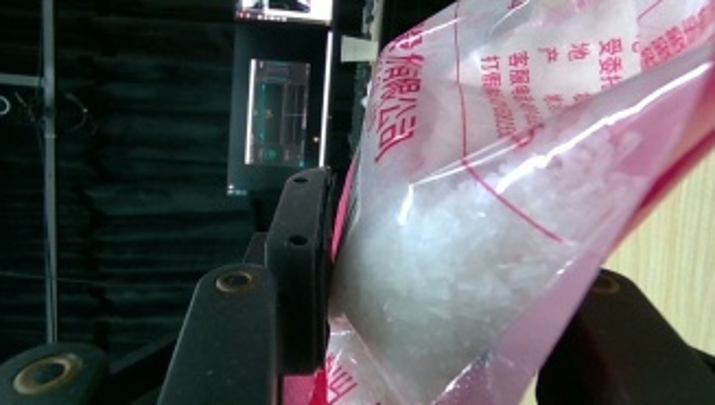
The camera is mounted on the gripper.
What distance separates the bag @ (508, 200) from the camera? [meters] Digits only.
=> 0.07
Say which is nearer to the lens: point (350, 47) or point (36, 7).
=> point (350, 47)
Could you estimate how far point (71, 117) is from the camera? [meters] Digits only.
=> 2.03
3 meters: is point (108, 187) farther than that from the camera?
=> No
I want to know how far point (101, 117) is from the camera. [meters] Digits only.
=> 2.04
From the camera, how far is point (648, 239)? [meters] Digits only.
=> 0.31
